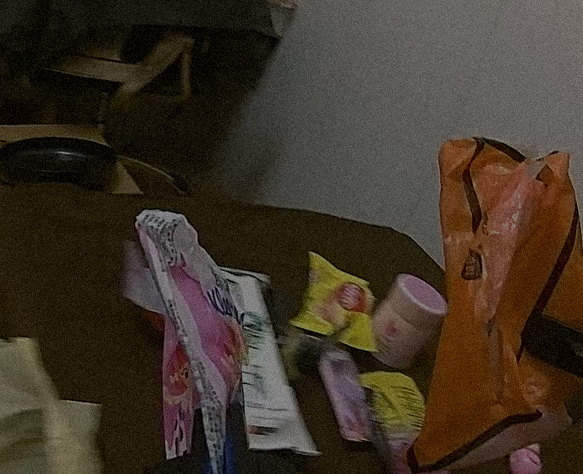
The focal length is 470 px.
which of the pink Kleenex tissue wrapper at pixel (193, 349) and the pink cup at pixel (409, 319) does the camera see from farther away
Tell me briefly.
I'd go with the pink cup.
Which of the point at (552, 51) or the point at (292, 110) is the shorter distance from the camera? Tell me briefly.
Closer: the point at (552, 51)
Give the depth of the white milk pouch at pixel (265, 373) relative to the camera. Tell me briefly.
Estimated at 27.9 cm.
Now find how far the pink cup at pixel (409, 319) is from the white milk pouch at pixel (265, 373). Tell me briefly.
15.4 cm
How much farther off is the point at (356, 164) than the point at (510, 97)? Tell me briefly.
My estimate is 38.3 cm.
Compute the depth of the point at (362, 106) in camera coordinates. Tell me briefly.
112.0 cm.
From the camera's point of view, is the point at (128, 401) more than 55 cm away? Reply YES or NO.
NO.
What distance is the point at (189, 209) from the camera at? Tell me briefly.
It's 47.9 cm away.
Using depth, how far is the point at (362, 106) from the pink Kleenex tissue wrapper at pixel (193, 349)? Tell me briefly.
Somewhere around 109.1 cm.
